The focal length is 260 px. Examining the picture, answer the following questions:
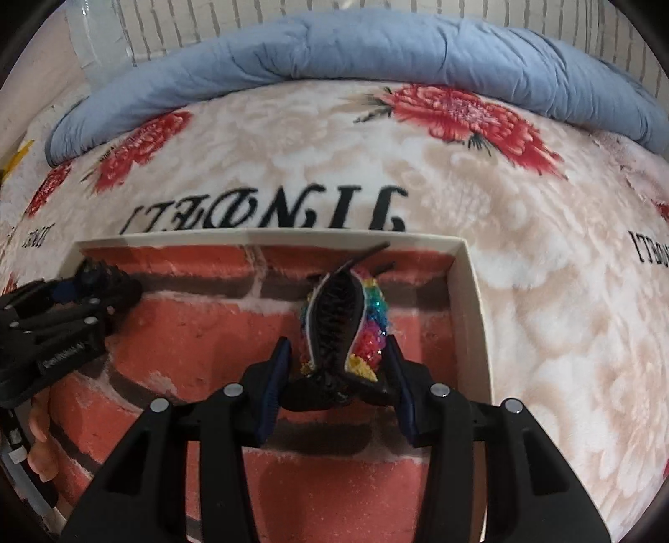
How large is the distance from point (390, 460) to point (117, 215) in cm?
34.0

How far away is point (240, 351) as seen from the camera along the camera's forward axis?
5.13 inches

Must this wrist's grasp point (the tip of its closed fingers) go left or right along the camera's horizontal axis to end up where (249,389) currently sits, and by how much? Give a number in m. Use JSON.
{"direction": "left", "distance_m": 0.029}

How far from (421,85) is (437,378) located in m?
0.453

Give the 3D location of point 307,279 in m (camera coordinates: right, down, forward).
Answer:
(-0.016, 0.003, 0.152)

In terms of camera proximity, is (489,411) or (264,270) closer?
(489,411)

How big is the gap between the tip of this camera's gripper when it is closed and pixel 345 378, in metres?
0.046

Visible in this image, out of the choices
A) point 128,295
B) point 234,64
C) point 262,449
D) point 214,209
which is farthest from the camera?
point 234,64

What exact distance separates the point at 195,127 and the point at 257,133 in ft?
0.486

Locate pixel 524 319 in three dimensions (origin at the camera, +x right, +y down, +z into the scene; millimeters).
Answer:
(116, 28, 125)

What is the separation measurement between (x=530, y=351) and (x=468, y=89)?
45.2 centimetres

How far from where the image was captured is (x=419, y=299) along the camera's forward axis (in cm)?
14.2

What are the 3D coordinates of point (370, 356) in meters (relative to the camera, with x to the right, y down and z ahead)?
(0.013, 0.032, 0.095)

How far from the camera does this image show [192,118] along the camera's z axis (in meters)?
0.347

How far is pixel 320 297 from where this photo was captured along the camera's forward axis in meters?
0.115

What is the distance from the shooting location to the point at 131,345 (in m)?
0.130

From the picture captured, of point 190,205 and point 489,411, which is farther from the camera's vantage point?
point 190,205

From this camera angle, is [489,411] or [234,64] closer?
[489,411]

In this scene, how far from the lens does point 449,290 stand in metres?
0.140

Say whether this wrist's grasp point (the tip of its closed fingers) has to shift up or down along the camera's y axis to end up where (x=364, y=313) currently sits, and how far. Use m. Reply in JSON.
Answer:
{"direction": "up", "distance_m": 0.021}

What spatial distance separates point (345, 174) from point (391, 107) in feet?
0.573

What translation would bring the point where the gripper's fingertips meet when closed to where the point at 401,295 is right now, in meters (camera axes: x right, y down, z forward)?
(0.037, -0.024, 0.014)

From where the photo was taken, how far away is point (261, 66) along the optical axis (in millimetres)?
342

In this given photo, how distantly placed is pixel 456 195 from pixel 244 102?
0.367m

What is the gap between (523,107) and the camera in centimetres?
31.5

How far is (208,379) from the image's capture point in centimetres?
12.2

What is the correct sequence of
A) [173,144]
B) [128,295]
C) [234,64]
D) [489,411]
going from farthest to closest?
[234,64] > [173,144] > [128,295] > [489,411]
